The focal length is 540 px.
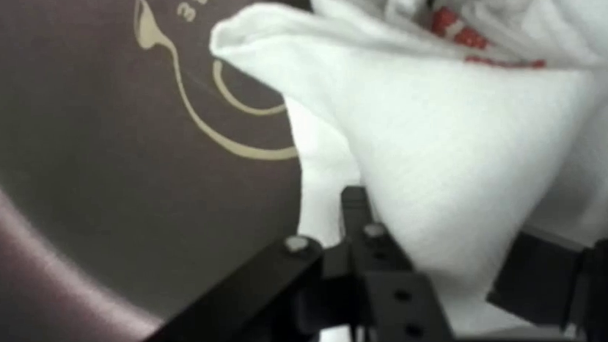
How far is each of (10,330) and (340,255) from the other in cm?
14.8

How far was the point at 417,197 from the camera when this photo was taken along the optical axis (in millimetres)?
124

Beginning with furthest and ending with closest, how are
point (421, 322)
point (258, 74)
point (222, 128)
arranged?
point (222, 128) → point (258, 74) → point (421, 322)

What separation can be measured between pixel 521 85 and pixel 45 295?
0.188 m

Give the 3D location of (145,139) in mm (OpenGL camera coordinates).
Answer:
(-54, 11, -183)

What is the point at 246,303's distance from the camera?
10.3 centimetres

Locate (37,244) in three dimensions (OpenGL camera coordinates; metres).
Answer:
(-0.104, -0.029, -0.212)

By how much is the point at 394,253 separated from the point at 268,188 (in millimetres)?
70

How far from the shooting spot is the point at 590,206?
142mm

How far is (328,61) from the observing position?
5.31 inches

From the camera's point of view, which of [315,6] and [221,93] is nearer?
[315,6]

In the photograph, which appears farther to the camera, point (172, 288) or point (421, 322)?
point (172, 288)

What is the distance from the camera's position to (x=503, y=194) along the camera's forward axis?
11.9 centimetres

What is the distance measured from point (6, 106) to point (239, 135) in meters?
0.086

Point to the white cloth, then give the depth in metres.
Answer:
[455, 132], 0.119 metres

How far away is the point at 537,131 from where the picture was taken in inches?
4.56

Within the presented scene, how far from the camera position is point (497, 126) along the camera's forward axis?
0.116 metres

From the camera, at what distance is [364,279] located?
0.102m

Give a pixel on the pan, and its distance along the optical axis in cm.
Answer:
(50, 103), 18.4 cm
